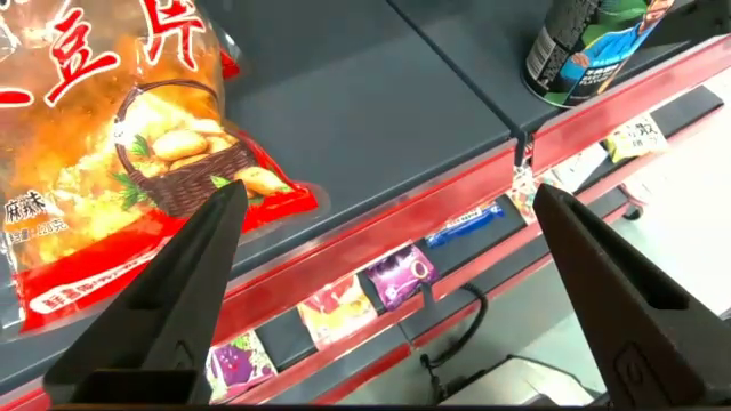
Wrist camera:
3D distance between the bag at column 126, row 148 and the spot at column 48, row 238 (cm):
6.4
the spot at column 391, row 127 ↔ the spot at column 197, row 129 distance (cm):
14.2
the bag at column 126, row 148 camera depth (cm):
19.4
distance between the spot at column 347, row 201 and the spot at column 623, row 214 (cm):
129.1
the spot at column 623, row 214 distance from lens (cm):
122.5
